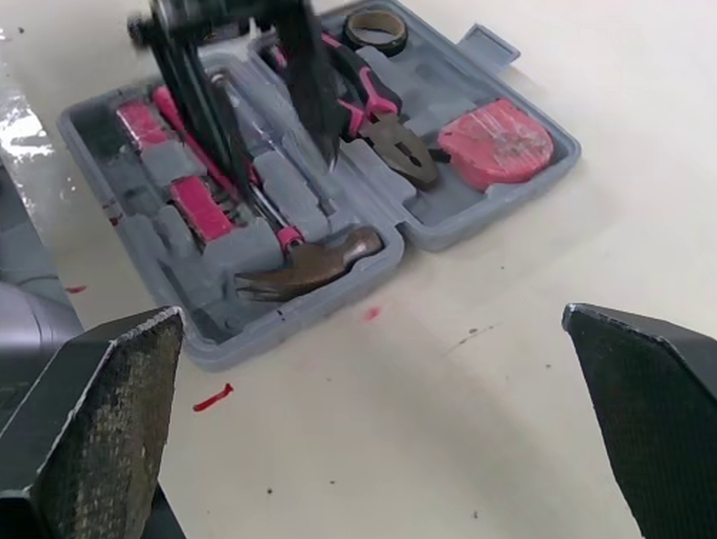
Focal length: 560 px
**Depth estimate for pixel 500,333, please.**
The depth is 10.8 inches.

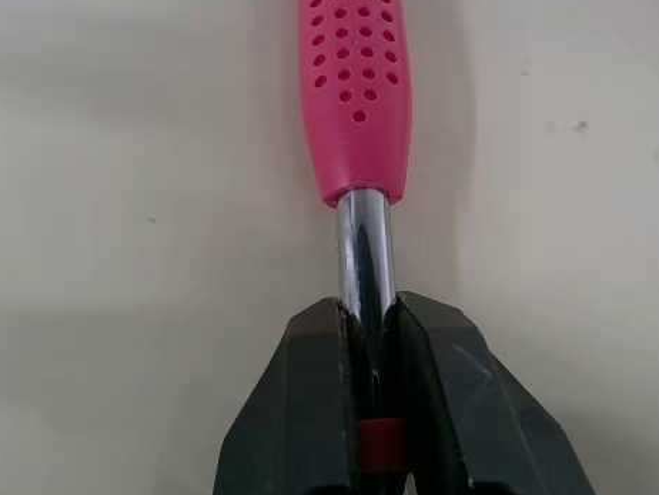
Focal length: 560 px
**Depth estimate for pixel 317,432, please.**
The depth is 2.4 inches.

